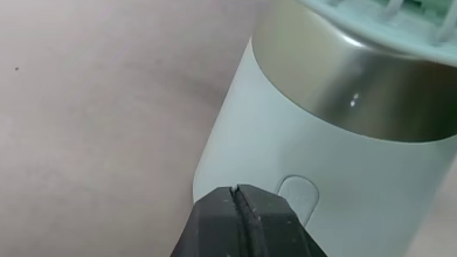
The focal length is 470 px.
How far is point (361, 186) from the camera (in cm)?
12.5
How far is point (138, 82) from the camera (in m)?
0.206
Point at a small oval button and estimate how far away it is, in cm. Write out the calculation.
Position in the image: (302, 198)
Edges: (286, 177), (313, 209)
Size in the image = √((313 − 286)² + (209 − 177)²) = 42 px
True size ≈ 1.2 cm
Distance = focal length × true size ÷ size in the image = 470 × 1.2 ÷ 42 = 13.4 cm
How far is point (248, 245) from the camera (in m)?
0.072
